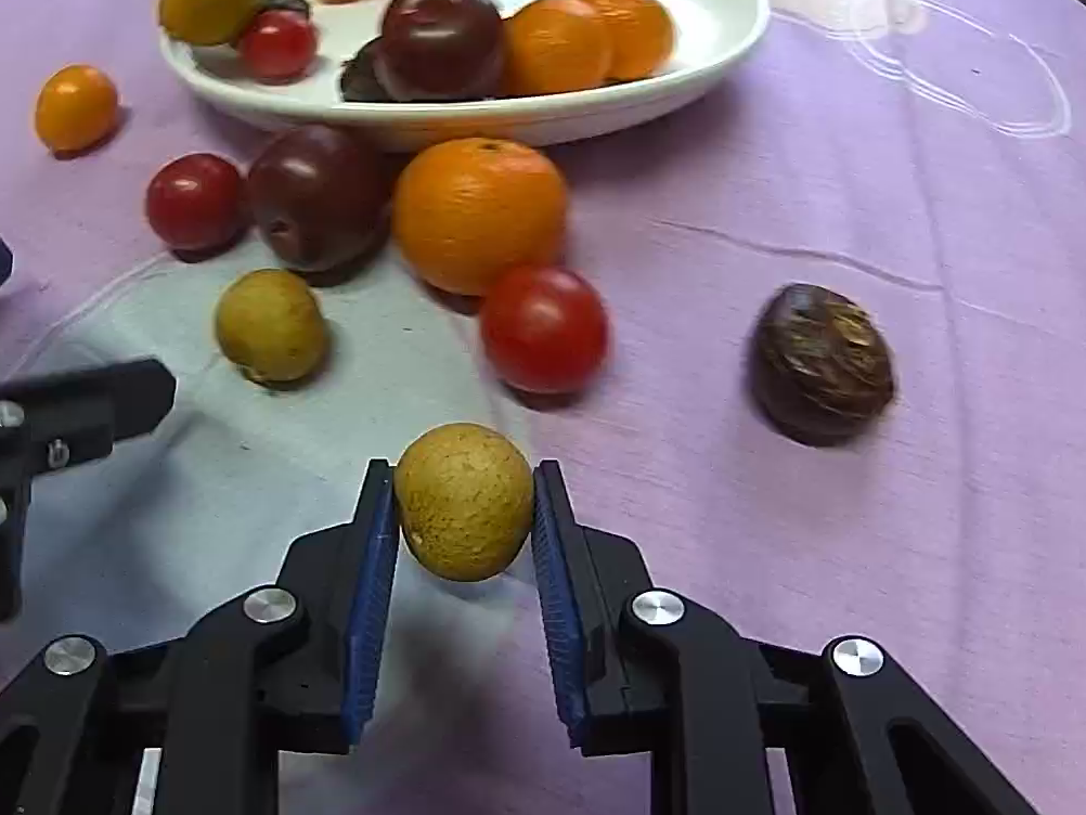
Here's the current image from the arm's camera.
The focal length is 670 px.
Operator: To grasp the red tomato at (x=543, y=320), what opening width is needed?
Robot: 2.9 cm
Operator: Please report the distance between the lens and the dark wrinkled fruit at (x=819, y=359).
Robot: 14.0 cm
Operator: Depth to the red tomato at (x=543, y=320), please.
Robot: 14.6 cm
